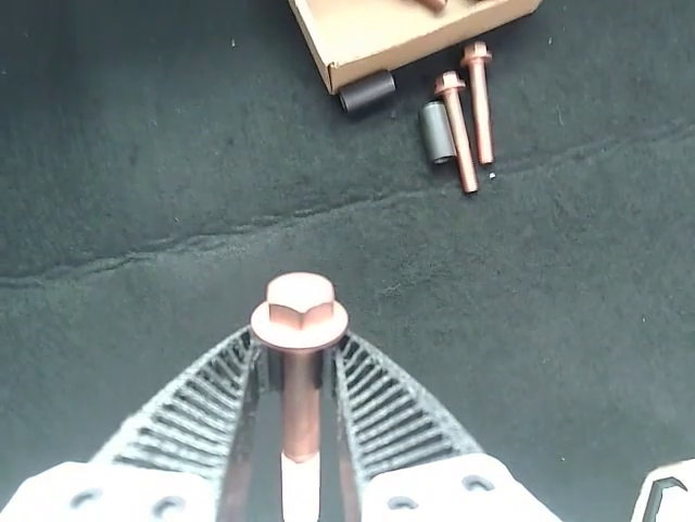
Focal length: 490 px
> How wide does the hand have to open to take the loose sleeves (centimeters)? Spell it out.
Two centimetres.
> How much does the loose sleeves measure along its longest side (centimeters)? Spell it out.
Four centimetres.
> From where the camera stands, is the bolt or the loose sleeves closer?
The bolt.
